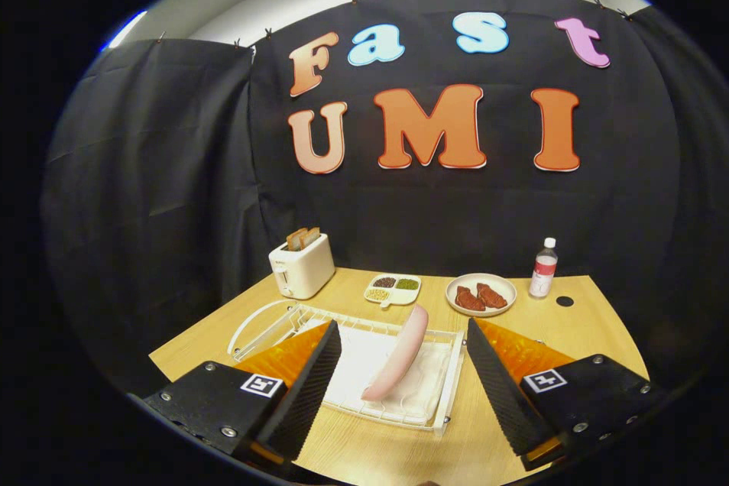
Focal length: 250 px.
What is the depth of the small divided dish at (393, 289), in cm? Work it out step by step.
True span ≈ 15.4 cm
Edge pixels: (364, 291), (419, 291)
Span in the image = 419 − 364 = 55 px
Depth = focal length × true span ÷ span in the image = 250 × 15.4 ÷ 55 = 70.0 cm
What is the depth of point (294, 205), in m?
0.964
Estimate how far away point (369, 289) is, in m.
0.677
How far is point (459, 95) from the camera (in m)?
0.632
